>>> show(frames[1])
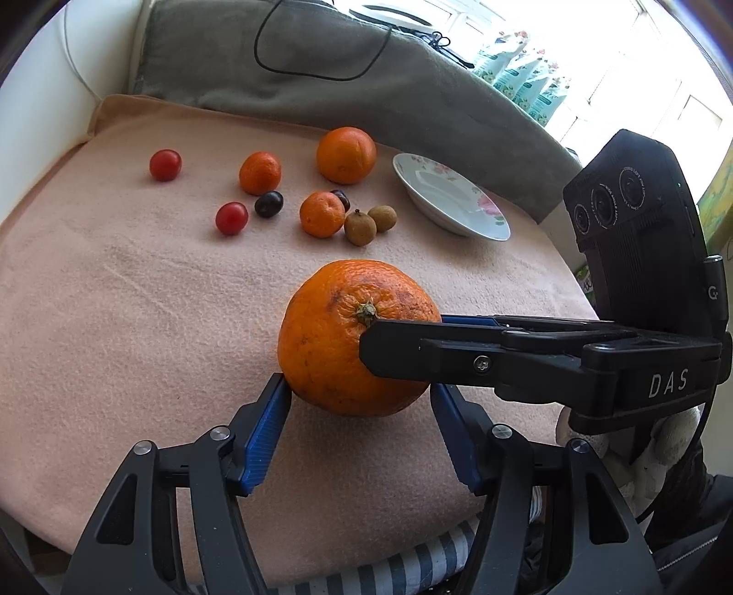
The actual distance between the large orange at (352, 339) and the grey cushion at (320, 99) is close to 347 millimetres.
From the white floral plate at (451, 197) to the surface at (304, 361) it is 358 millimetres.
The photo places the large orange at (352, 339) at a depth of 97 millimetres.
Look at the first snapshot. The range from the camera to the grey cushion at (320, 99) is 295 millimetres.
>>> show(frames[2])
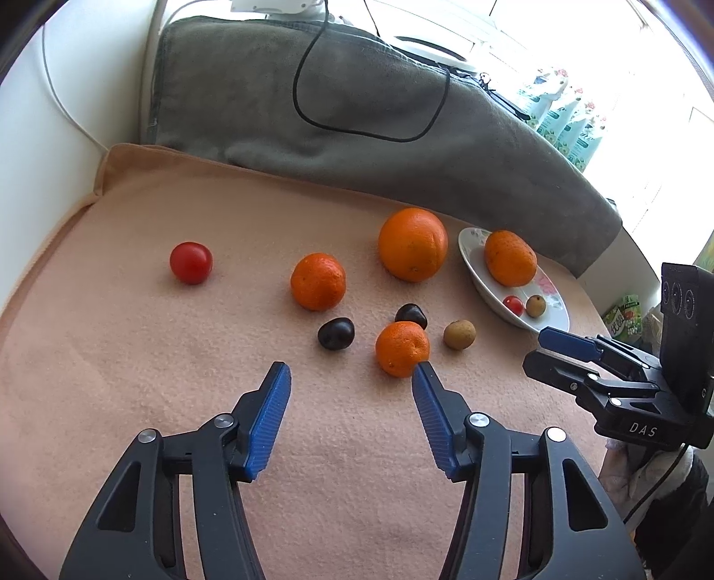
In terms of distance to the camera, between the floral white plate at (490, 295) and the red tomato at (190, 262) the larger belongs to the floral white plate.
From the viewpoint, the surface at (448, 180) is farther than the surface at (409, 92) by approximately 69 millimetres.
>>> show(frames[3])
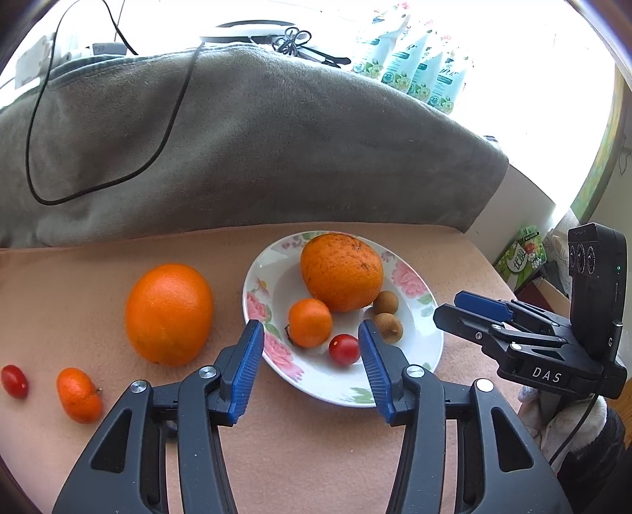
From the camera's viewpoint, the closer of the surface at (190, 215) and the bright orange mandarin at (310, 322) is the bright orange mandarin at (310, 322).
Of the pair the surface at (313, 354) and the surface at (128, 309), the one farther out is the surface at (313, 354).
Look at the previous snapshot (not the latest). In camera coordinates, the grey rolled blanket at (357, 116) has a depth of 248 millimetres.
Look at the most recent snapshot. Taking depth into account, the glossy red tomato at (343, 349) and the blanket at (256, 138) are 178 millimetres apart.
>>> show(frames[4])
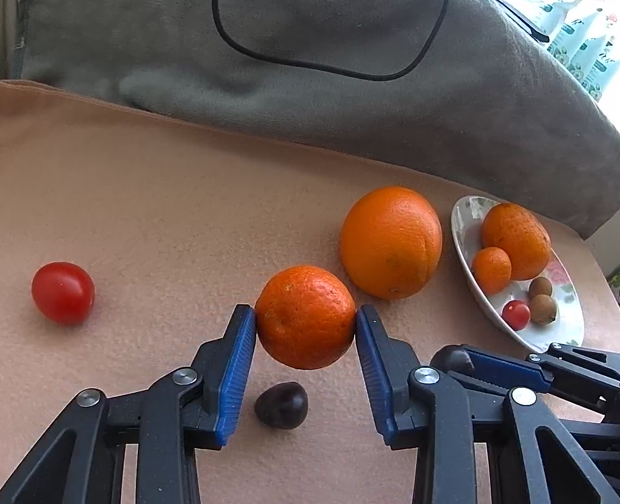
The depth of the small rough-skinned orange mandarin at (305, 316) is 113 millimetres.
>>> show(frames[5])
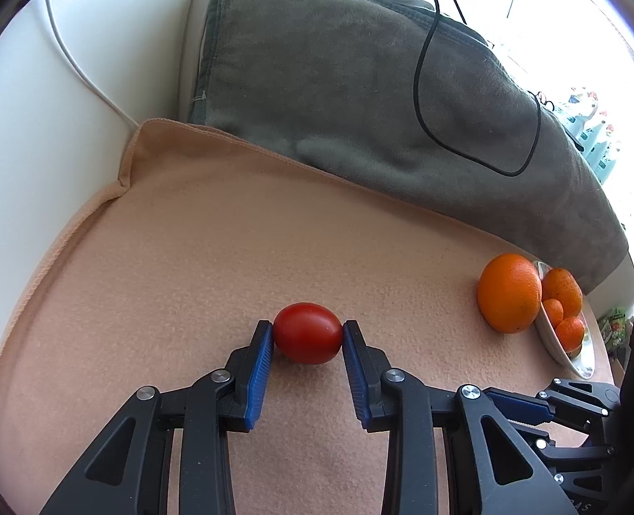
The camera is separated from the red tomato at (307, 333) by 108 millimetres.
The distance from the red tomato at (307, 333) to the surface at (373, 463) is 78 millimetres.
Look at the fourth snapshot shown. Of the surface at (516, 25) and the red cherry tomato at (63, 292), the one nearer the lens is the red cherry tomato at (63, 292).
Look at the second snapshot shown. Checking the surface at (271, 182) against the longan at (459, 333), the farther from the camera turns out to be the surface at (271, 182).
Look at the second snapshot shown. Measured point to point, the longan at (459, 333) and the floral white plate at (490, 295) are 60 millimetres apart.
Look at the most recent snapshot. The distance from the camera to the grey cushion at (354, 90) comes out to 186 millimetres.
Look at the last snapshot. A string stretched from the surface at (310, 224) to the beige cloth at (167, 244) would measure 106 millimetres.
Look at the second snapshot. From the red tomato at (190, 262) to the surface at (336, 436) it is 146 millimetres.
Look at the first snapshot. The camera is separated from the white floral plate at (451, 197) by 372 millimetres.
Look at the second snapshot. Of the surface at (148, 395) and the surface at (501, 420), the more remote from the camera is the surface at (501, 420).
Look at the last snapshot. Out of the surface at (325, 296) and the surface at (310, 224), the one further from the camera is the surface at (310, 224).
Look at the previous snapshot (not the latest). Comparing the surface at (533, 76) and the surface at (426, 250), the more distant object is the surface at (533, 76).
